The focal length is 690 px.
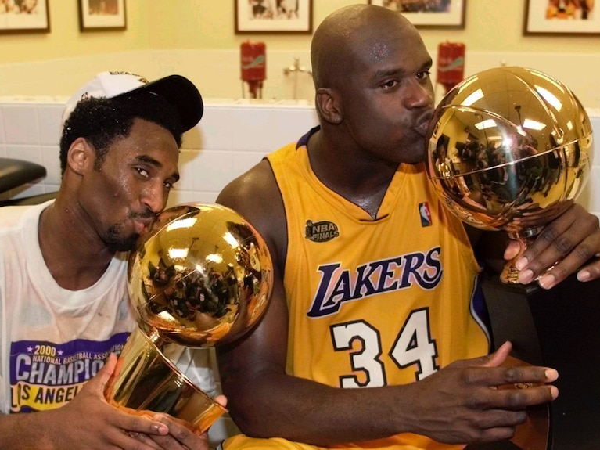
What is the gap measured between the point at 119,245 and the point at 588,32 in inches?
113

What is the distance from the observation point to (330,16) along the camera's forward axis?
123 cm

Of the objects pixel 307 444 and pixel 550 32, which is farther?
pixel 550 32

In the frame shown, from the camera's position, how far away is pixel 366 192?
4.23 feet

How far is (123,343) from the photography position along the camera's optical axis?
4.15ft

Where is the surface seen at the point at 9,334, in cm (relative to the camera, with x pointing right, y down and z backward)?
(-49, 19, -116)

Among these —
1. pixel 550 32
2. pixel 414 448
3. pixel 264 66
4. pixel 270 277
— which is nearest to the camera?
pixel 270 277

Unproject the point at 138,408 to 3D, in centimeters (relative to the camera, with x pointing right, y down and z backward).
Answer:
(-23, 26, -96)

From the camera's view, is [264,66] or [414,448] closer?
[414,448]

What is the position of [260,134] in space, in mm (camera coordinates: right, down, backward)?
(-95, -216, -1634)

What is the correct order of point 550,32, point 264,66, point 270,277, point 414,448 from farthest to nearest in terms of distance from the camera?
point 550,32 > point 264,66 > point 414,448 > point 270,277

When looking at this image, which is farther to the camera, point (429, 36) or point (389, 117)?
point (429, 36)

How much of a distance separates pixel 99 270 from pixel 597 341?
843mm

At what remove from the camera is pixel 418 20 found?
11.1ft

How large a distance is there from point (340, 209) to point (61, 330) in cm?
54

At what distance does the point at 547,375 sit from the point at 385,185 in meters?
0.50

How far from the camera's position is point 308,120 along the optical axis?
1.60 metres

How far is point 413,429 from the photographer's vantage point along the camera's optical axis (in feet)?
3.37

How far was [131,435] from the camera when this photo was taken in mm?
949

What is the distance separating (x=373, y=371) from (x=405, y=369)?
0.06 m

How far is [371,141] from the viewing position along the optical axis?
1.17 m

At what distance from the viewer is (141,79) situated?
4.02 ft

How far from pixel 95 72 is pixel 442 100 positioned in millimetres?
2680
